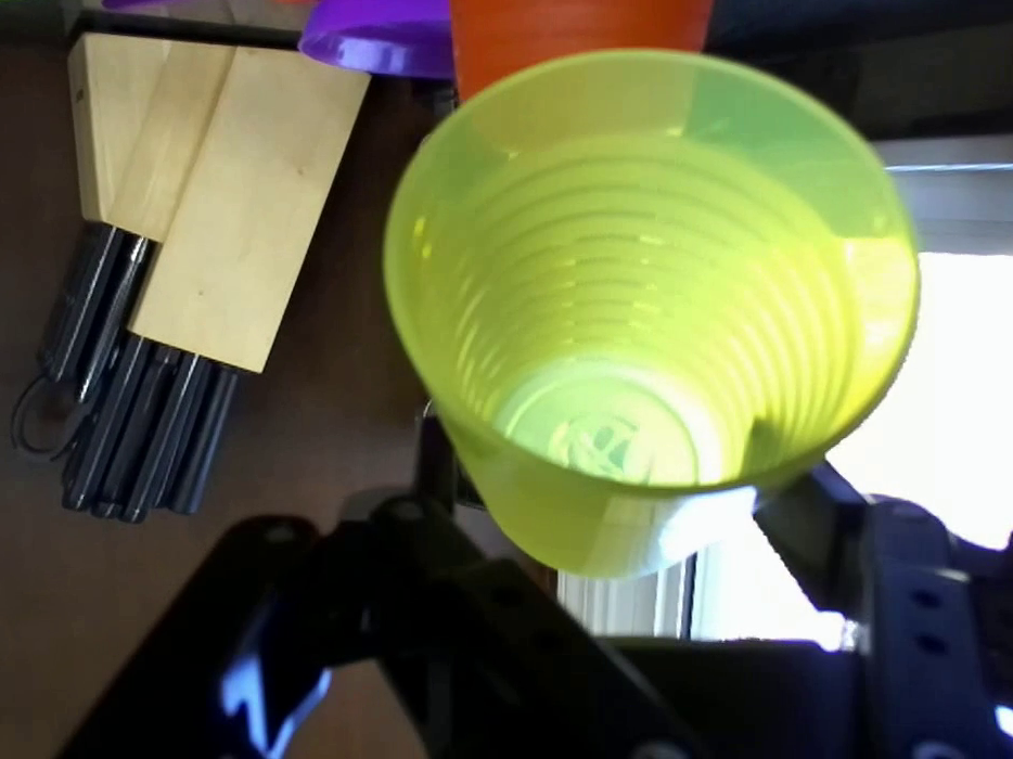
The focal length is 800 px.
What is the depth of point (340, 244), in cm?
70.0
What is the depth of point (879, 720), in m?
0.073
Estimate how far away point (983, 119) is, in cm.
45.6
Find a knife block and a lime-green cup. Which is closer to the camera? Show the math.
Knife block: at (210, 123), depth ≈ 51.6 cm
Lime-green cup: at (601, 223), depth ≈ 16.2 cm
Depths: 16.2 < 51.6
Answer: lime-green cup
